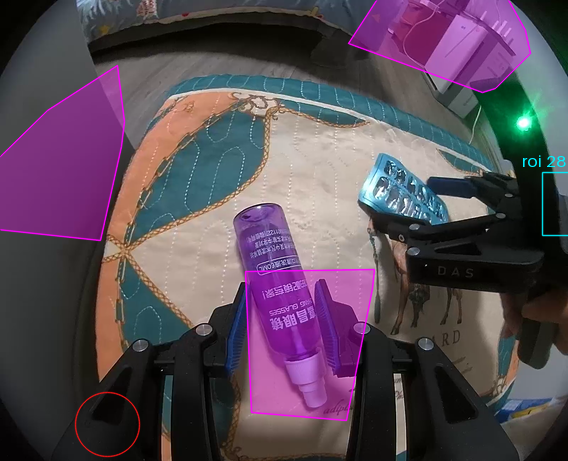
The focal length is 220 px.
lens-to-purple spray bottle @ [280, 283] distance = 10.9 cm.
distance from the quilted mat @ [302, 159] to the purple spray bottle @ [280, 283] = 10.7 cm.
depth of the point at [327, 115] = 18.4 cm.
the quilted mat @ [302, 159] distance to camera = 17.1 cm.
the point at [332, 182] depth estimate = 16.9 cm.
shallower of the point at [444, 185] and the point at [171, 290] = The point at [171, 290].
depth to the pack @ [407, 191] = 17.0 cm.
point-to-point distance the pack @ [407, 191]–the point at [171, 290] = 20.2 cm.
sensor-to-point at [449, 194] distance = 16.6 cm.
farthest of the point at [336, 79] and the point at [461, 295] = The point at [336, 79].
